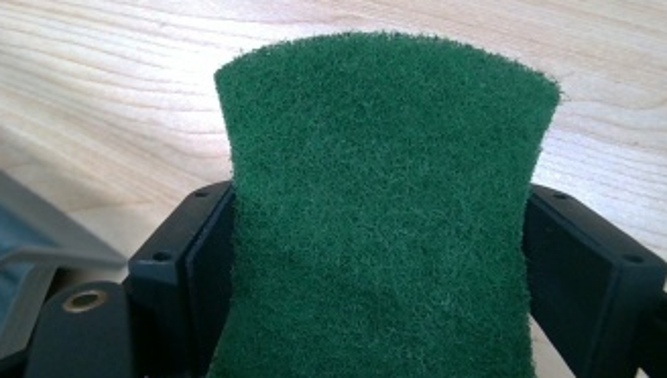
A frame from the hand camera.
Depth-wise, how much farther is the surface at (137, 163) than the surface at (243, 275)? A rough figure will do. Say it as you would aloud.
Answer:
eighty-nine millimetres
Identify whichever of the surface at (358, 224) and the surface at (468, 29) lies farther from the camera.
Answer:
the surface at (468, 29)
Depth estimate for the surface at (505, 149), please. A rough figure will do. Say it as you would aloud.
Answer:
eighty-two millimetres
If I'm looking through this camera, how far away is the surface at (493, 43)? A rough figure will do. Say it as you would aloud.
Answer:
one hundred seventy-two millimetres
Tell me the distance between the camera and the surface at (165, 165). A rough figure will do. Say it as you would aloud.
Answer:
one hundred seventy millimetres
